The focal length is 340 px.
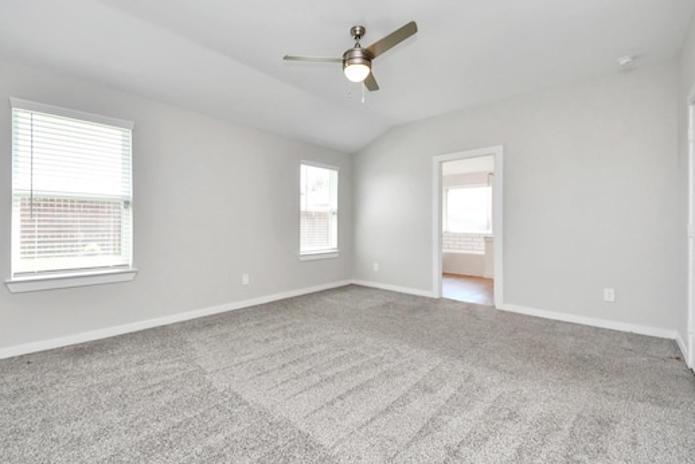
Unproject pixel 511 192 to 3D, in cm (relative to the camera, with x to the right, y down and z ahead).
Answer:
(196, -47, 419)

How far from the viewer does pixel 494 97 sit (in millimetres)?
4155

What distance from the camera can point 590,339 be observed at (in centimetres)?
325

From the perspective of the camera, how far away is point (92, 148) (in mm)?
3013

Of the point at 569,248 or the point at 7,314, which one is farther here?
the point at 569,248

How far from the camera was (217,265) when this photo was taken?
4.01m

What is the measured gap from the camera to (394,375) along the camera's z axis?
2.44m

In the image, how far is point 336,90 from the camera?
3916 millimetres

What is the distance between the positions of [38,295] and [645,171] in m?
5.60

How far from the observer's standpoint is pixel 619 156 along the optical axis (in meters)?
3.53

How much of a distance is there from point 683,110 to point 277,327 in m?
4.11

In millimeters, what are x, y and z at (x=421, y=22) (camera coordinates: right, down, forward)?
(558, -1610, 2609)

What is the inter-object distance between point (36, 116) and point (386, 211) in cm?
428

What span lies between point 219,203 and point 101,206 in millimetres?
1219

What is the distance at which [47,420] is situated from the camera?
180 cm

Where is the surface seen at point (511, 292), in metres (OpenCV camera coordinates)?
(1.96, 0.73, 4.21)

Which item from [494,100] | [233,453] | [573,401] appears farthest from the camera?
[494,100]

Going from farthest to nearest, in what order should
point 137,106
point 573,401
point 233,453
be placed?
point 137,106
point 573,401
point 233,453

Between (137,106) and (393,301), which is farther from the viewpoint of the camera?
(393,301)

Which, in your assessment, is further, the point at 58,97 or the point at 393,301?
the point at 393,301

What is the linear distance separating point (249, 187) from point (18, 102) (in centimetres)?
228

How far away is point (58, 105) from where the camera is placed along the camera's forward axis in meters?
2.79

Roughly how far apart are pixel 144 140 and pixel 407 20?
8.97 feet
